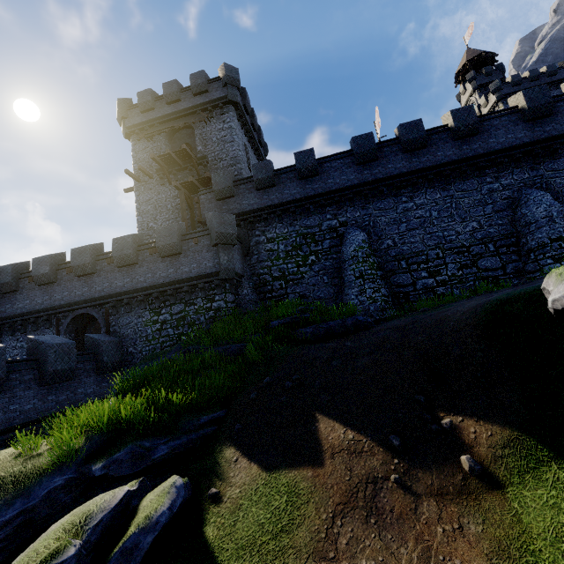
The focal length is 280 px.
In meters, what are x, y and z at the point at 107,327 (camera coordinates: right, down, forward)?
(-10.82, 2.82, 17.53)

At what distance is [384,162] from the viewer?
18234mm

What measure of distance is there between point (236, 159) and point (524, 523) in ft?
80.0

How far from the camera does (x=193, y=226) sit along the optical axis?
22703 mm

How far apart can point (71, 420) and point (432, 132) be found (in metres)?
22.7

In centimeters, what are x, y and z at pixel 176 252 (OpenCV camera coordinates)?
(-624, -175, 1670)

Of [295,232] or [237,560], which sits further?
[295,232]

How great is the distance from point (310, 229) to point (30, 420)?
17099mm

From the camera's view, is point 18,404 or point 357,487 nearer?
point 357,487

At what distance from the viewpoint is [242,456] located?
677cm

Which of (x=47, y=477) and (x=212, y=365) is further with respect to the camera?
(x=212, y=365)

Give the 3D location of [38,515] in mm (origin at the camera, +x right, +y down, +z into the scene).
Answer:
(-5164, 4959, 5977)

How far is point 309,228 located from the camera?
19.0 meters

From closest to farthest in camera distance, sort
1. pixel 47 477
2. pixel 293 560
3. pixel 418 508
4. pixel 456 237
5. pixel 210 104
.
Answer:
pixel 293 560 < pixel 418 508 < pixel 47 477 < pixel 456 237 < pixel 210 104

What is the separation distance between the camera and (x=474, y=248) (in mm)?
16875

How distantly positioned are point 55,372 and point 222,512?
37.4ft

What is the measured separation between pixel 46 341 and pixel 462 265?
22.1 meters

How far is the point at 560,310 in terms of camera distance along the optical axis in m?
3.81

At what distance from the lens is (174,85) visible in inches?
950

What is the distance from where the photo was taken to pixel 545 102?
1639 cm

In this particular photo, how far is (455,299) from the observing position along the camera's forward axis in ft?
49.4

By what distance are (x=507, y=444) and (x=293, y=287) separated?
1404cm

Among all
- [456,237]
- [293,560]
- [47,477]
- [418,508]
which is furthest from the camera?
[456,237]
